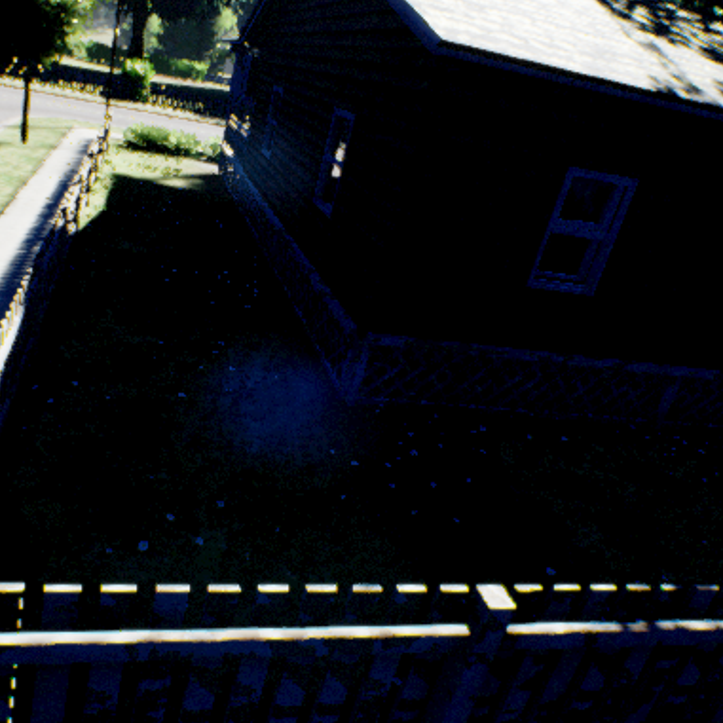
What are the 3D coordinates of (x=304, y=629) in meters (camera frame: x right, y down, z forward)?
(-0.31, 1.30, 3.27)

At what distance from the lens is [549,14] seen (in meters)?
7.47

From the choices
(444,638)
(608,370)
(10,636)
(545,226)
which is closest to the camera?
(10,636)

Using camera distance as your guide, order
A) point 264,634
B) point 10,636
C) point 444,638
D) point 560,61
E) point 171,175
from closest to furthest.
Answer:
1. point 10,636
2. point 264,634
3. point 444,638
4. point 560,61
5. point 171,175

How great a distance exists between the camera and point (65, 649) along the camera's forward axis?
280 centimetres

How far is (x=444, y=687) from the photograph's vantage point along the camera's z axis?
3794 millimetres

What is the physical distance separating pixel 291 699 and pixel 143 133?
2170cm

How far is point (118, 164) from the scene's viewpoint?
59.1 feet

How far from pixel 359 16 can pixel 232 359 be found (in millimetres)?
5478

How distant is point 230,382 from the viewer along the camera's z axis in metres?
7.93

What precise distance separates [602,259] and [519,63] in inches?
145

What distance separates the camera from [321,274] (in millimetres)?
9292

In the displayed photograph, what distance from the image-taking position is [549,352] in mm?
8908

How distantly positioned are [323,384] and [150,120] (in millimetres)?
26533

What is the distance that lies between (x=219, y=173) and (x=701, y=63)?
15.9 m

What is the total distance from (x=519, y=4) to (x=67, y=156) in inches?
576

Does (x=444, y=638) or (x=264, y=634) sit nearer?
(x=264, y=634)

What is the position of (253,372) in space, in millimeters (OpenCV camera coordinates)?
(-1511, 109, 8322)

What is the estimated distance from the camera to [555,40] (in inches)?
250

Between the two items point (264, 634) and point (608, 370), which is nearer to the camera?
point (264, 634)

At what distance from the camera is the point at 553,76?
5645mm

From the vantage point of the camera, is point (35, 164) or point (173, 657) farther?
point (35, 164)

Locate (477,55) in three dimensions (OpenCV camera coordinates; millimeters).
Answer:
(1033, -2764, 5309)
